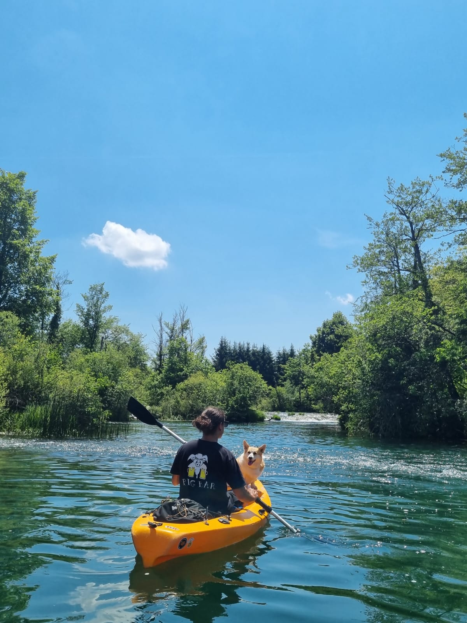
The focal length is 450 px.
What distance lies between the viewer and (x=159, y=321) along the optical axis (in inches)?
2280

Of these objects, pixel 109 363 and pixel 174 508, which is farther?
pixel 109 363

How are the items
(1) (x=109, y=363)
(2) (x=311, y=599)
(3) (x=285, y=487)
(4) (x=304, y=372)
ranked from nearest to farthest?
(2) (x=311, y=599) < (3) (x=285, y=487) < (1) (x=109, y=363) < (4) (x=304, y=372)

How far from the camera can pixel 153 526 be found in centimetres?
406

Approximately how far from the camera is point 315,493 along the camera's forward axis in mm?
8141

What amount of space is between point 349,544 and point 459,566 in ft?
3.64

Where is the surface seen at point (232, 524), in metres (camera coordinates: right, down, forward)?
(-0.01, 2.27, 4.80)

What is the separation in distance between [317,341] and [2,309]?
145 feet

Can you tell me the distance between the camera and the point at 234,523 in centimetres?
485

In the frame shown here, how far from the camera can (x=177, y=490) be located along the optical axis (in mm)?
7824

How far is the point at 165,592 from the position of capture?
3520 millimetres

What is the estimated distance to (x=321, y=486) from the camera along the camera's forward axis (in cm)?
888

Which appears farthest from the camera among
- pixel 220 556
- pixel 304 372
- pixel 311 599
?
pixel 304 372

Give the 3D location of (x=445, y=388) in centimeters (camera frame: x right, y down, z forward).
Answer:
(905, 330, 1925)

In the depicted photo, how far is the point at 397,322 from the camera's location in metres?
21.2

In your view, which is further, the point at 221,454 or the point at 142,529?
the point at 221,454

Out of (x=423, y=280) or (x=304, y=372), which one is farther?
(x=304, y=372)

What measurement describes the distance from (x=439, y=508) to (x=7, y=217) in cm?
3299

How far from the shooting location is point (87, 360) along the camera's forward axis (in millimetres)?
29203

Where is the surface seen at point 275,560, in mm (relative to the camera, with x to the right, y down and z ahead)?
(414, 2466, 4453)

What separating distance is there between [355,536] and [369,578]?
1.44 m

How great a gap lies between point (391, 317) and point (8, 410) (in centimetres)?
1675

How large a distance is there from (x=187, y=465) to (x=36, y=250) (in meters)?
32.3
